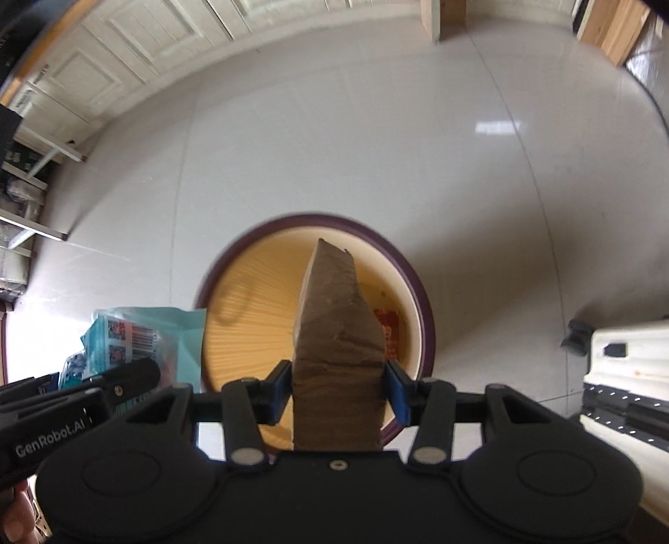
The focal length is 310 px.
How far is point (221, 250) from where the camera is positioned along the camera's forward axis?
59.0 centimetres

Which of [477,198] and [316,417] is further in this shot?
[477,198]

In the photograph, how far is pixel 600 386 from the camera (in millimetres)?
308

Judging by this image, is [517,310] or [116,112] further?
[116,112]

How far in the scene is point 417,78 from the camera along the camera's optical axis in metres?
0.56

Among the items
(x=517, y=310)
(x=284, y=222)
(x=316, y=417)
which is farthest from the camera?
(x=517, y=310)

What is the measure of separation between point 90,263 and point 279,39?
857mm

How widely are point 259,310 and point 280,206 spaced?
0.849 feet

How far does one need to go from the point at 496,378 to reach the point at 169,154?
0.90 m

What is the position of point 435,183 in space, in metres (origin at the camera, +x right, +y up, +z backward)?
(0.167, 0.190, -0.515)

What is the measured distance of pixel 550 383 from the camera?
1.385 feet

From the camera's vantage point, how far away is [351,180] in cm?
55.0

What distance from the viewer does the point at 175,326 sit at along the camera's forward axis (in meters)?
0.17

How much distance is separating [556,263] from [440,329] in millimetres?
244

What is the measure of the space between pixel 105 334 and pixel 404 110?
0.63 metres

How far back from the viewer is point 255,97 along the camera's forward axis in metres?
0.64

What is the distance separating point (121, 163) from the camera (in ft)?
2.41

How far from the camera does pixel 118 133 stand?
30.55 inches

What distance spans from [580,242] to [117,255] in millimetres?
1060

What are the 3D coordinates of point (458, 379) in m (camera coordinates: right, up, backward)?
(0.188, -0.143, -0.462)

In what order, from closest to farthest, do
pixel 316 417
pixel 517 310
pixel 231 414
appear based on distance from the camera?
1. pixel 231 414
2. pixel 316 417
3. pixel 517 310

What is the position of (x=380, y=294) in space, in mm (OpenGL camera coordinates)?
(61, -7, -491)

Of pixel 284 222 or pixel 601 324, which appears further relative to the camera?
pixel 601 324
